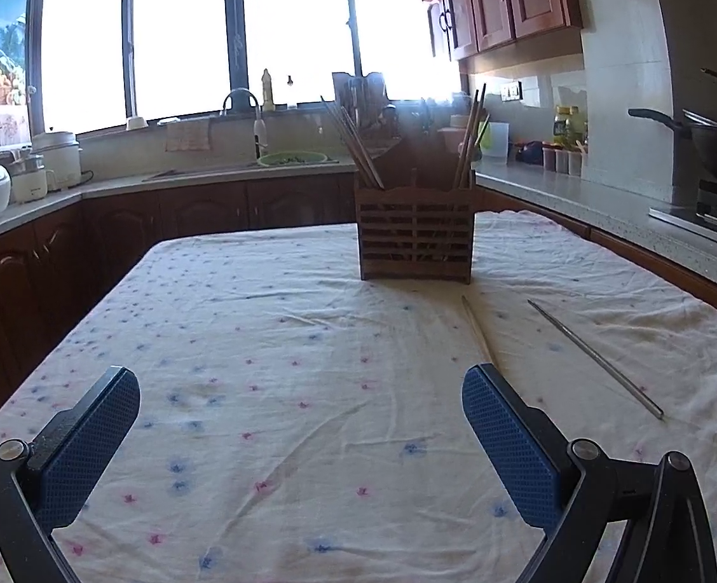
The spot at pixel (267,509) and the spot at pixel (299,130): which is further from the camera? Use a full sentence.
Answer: Between the spot at pixel (267,509) and the spot at pixel (299,130), the object deeper in the scene is the spot at pixel (299,130).
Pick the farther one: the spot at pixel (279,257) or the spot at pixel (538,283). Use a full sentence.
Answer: Seen from the camera, of the spot at pixel (279,257) and the spot at pixel (538,283) the further one is the spot at pixel (279,257).
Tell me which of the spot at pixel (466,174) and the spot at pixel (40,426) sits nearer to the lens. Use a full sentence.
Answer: Looking at the spot at pixel (466,174) and the spot at pixel (40,426), what sits nearer the lens is the spot at pixel (40,426).
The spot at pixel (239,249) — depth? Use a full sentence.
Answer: The spot at pixel (239,249) appears at a camera distance of 63.0 cm.
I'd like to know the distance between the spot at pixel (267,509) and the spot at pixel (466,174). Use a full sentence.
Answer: The straight-line distance between the spot at pixel (267,509) and the spot at pixel (466,174) is 42.6 cm.
